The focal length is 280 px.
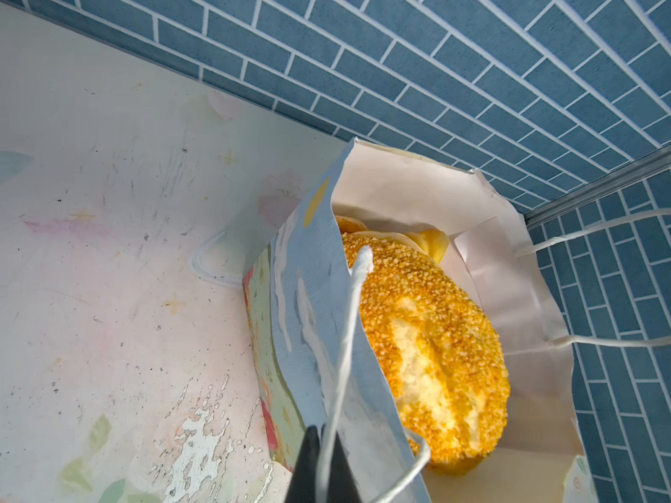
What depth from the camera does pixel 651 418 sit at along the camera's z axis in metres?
0.587

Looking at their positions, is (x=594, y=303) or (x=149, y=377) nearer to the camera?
(x=149, y=377)

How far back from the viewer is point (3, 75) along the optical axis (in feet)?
1.060

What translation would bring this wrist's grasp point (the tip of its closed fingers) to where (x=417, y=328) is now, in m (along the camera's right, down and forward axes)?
(0.052, -0.016, 0.071)

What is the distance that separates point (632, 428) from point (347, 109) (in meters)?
0.847

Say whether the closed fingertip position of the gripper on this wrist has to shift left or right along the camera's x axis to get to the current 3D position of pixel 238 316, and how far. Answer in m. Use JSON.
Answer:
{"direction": "left", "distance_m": 0.118}

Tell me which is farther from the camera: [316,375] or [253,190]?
[253,190]

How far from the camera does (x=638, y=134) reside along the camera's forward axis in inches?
24.17

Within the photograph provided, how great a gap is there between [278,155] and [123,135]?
211mm

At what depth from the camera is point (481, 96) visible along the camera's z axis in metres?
0.522

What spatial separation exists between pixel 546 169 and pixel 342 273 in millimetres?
776

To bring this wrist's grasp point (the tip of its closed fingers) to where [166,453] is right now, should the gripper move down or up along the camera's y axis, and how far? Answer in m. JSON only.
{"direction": "down", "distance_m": 0.137}

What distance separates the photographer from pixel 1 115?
0.307m

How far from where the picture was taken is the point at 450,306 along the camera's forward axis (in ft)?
0.553

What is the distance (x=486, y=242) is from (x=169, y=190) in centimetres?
37.0

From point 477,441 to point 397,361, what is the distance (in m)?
0.063

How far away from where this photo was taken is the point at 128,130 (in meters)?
0.368

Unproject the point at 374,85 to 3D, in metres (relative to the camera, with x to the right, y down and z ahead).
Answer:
(0.062, -0.254, 0.495)

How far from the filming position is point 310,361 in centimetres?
14.1

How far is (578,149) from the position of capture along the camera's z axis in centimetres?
64.4

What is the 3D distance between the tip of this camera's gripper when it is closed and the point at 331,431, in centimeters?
1.0

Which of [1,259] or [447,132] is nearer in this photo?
[1,259]

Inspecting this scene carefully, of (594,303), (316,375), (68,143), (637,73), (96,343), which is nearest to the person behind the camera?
(316,375)

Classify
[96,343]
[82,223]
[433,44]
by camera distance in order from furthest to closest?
[433,44]
[82,223]
[96,343]

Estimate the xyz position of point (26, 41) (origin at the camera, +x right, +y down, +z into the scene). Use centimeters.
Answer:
(-38.2, -24.3, 34.9)

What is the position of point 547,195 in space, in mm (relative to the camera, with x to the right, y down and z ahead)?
(554, -133, 788)

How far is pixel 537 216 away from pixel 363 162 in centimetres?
87.8
